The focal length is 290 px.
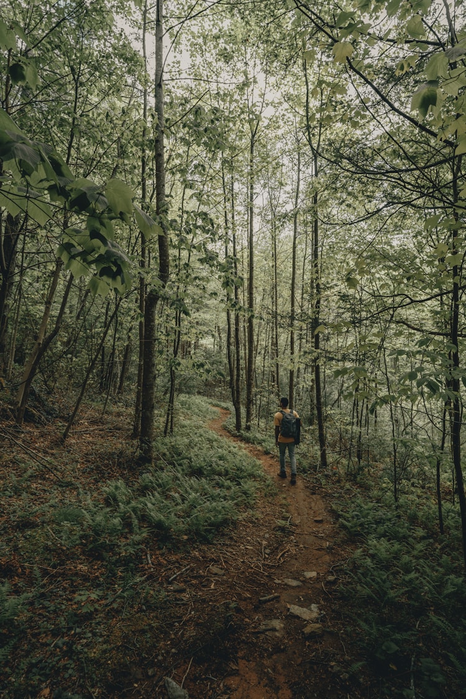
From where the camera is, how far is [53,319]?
39.0 feet

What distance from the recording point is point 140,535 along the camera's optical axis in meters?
4.80

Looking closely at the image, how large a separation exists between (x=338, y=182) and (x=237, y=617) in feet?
27.5

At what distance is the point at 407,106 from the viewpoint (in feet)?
18.4

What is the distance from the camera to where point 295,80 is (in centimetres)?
813

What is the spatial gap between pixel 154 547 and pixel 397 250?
7731 millimetres

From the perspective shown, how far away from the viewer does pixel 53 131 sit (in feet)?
21.5

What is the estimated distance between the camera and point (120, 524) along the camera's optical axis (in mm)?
4984

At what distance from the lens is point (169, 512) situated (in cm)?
555

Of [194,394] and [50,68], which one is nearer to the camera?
[50,68]

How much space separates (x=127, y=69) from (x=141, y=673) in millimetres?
10230

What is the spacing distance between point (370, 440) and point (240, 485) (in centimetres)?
705

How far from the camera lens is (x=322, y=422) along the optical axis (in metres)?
9.70

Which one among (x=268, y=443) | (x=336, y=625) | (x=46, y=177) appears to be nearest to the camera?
(x=46, y=177)

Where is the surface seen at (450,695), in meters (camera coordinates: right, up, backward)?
(2.08, -3.30, -2.81)

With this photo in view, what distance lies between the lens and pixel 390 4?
1911 millimetres

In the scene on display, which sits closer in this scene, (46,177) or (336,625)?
(46,177)

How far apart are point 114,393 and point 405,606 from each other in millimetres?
14086

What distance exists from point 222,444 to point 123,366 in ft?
23.9

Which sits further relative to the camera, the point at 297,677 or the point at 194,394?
the point at 194,394

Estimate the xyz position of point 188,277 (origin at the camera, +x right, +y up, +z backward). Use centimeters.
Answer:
(-88, 143, -583)

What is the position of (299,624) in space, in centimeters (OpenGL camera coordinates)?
(84, -346, -370)

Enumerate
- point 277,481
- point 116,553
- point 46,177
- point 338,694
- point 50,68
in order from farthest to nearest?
point 277,481 > point 50,68 > point 116,553 > point 338,694 > point 46,177
